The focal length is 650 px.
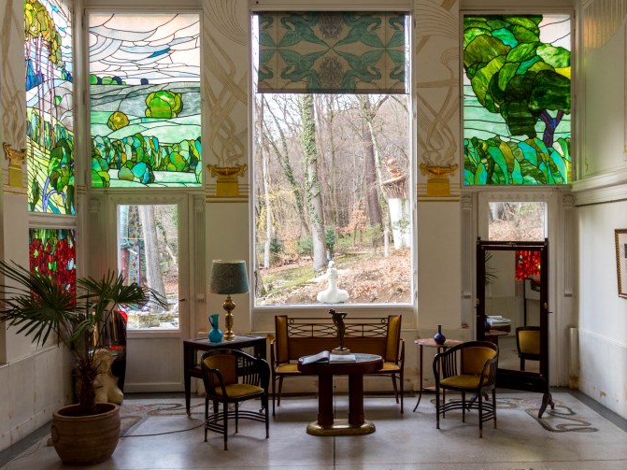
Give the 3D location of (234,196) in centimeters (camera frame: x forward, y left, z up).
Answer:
(857, 104, 50)

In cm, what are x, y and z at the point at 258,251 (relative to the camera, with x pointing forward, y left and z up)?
(891, 75, -23)

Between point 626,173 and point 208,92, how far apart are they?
17.1 feet

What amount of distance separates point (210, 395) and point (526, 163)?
517cm

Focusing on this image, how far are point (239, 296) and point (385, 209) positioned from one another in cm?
231

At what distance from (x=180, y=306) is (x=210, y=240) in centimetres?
102

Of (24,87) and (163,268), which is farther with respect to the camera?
(163,268)

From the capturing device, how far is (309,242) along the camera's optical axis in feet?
29.3

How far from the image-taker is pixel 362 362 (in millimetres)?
6618

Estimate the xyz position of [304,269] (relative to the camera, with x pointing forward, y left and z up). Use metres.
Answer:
(8.94, 0.13, -0.48)

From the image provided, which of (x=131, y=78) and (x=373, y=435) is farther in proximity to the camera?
(x=131, y=78)

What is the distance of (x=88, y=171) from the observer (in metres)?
8.89

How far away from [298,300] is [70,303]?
9.94 ft

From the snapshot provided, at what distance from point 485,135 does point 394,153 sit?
4.13 ft

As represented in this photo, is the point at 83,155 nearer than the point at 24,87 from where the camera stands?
No

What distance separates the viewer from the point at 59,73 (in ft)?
27.2

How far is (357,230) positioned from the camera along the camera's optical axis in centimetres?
891

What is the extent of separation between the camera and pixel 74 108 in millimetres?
8704

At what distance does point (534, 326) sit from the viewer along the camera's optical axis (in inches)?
291

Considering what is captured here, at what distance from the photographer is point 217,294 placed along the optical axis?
826cm

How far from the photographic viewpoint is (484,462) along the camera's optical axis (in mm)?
5670
